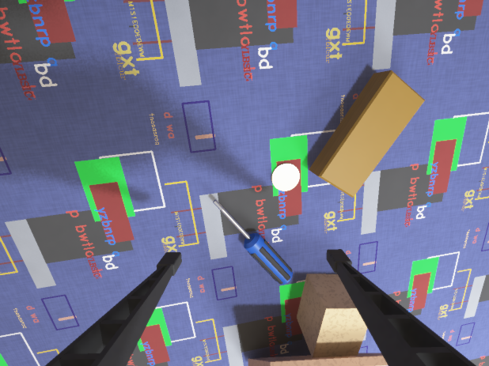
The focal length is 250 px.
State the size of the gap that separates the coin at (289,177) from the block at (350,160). approx. 9 mm
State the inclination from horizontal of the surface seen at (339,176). approx. 0°
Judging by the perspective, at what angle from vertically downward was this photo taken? approx. 19°
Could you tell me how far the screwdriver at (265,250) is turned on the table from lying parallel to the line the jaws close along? approx. 53°
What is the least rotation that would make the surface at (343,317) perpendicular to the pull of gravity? approx. 0°
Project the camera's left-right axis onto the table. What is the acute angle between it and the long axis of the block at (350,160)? approx. 59°
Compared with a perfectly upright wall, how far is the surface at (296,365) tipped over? approx. 38°
